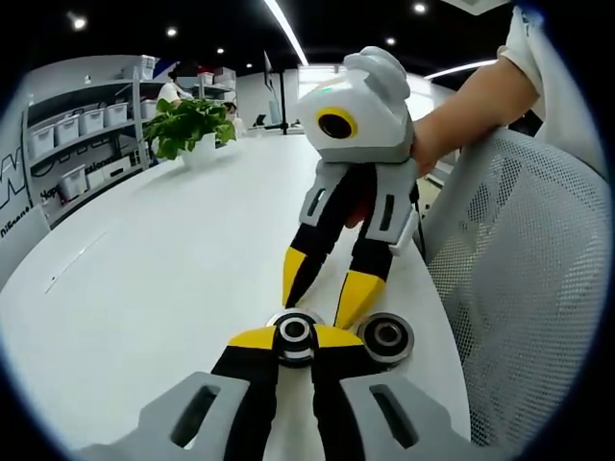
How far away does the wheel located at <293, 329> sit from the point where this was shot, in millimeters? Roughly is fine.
128 millimetres
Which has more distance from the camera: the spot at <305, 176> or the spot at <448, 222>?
the spot at <305, 176>
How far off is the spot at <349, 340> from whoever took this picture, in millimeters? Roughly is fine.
88 millimetres
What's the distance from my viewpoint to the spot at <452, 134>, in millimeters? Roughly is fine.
166 millimetres
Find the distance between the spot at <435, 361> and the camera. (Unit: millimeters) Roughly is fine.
107 millimetres
